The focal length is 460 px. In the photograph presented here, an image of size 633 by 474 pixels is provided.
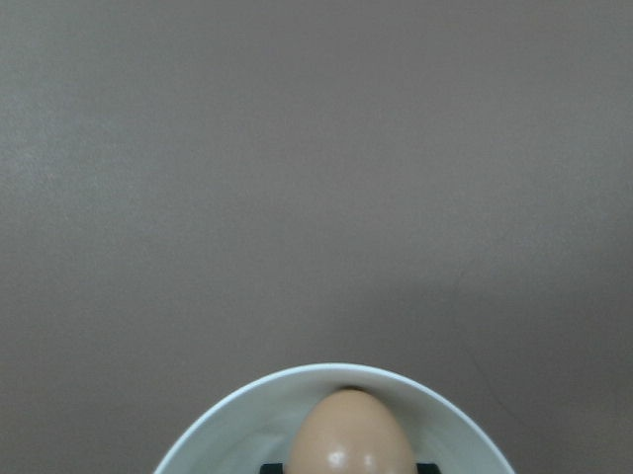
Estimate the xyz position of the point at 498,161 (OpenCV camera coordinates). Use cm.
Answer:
(8.8, -3.8, 22.4)

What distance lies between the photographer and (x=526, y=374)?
0.617 feet

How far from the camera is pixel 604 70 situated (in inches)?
9.77

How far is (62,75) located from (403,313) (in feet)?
0.657

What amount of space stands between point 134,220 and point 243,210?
0.048 metres

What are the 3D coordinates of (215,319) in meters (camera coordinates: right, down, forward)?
(-0.042, 0.033, 0.189)

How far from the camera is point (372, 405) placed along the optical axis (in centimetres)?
15.4

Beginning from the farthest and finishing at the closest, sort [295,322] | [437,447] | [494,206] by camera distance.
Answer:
[494,206] → [295,322] → [437,447]

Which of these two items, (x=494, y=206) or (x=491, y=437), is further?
(x=494, y=206)

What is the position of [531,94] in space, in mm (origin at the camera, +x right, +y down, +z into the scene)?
(112, -76, 239)

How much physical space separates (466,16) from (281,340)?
0.204 metres

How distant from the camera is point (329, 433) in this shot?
145mm

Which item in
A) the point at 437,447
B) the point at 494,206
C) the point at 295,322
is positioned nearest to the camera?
the point at 437,447

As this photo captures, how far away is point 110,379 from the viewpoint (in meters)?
0.179

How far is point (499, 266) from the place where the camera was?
0.670 feet

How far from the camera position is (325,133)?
0.224 meters

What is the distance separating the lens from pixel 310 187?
213mm

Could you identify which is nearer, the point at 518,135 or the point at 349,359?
the point at 349,359

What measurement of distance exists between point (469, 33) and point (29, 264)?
24.6cm

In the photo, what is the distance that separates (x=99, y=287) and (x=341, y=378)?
4.25 inches

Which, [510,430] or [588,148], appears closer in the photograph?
[510,430]

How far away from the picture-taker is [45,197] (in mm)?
204

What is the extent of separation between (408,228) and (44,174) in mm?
167
